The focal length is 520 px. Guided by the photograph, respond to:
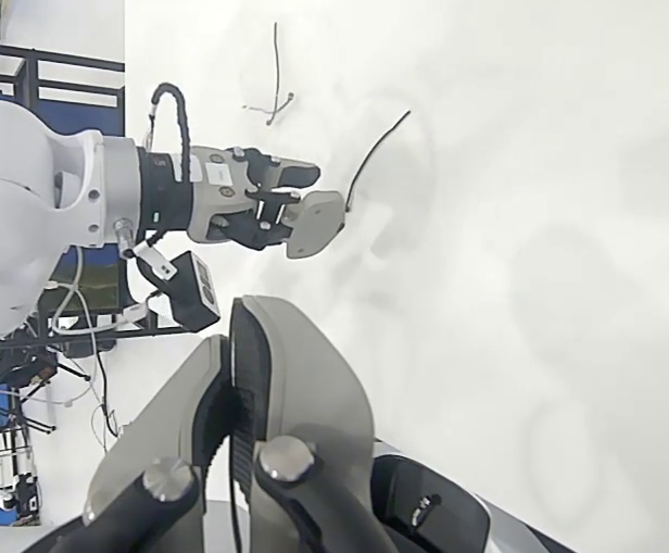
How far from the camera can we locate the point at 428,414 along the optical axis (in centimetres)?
39.1

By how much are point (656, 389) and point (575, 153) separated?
0.13m

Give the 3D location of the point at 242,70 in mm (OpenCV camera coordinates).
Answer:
(-95, -224, 585)

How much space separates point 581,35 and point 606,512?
0.25 m

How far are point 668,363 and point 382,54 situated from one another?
283 millimetres

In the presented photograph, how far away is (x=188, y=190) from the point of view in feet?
1.14

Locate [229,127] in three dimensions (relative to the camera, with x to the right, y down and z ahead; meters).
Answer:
(-0.114, -0.171, 0.608)

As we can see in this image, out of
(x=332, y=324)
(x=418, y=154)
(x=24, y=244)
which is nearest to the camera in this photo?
(x=24, y=244)

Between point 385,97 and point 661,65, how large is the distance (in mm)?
182

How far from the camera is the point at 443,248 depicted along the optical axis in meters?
0.39

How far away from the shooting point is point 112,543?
68 millimetres

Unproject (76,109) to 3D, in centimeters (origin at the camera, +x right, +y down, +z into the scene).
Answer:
(-92.4, -63.2, 183.9)

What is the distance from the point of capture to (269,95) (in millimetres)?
546

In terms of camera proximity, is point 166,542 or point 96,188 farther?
point 96,188

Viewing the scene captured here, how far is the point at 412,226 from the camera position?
406 millimetres

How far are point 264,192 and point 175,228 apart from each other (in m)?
0.07

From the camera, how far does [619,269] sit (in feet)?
0.99

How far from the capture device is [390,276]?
421mm

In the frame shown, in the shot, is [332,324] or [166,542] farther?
[332,324]

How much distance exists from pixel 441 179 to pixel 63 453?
403.5 cm

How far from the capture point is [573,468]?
1.027 ft

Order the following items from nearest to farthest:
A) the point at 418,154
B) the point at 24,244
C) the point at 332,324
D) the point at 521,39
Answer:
the point at 24,244, the point at 521,39, the point at 418,154, the point at 332,324

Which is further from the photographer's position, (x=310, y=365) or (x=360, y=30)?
(x=360, y=30)
